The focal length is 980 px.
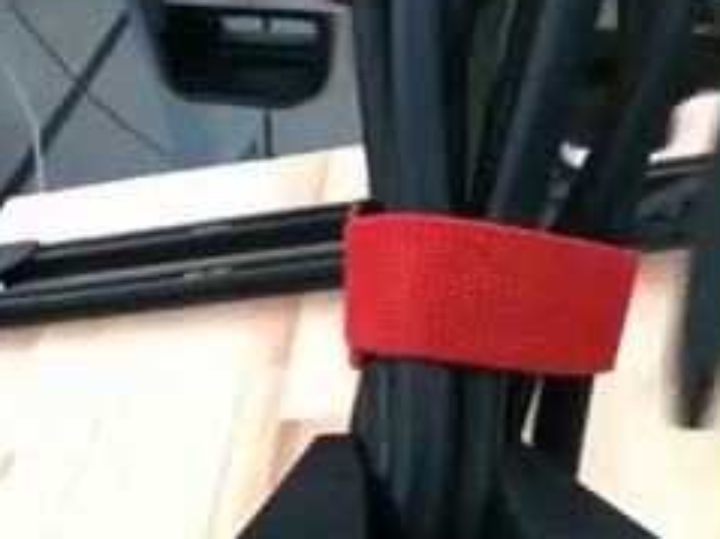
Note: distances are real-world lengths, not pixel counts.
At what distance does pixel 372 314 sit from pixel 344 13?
0.351 ft

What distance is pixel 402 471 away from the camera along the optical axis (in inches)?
3.56

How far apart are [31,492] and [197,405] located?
0.105m

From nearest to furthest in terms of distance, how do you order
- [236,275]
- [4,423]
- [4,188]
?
[4,423] < [236,275] < [4,188]

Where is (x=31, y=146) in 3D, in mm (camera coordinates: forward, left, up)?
(2997, 1012, 378)

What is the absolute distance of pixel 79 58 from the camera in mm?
3301

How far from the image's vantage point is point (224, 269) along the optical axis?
663 millimetres

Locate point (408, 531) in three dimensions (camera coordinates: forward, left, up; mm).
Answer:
(89, -4, -24)

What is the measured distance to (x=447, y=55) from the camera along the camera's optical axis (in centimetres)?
9.6

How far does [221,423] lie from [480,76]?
0.474 metres

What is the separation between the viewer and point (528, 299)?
0.090 metres

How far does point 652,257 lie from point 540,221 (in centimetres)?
52.8

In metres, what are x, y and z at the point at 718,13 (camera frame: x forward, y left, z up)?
(0.165, -0.059, 0.042)

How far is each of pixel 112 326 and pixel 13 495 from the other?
0.481ft

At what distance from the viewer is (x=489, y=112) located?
9.8cm

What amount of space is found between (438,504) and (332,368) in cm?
48.7

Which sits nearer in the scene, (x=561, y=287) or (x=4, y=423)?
(x=561, y=287)

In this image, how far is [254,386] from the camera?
57.5 centimetres

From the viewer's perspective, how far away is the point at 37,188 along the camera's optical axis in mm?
2738

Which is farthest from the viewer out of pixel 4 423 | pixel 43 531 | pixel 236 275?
pixel 236 275

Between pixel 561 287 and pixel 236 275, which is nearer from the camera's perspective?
pixel 561 287

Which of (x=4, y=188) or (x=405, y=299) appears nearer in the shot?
(x=405, y=299)

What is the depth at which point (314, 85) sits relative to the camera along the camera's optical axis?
0.666 ft
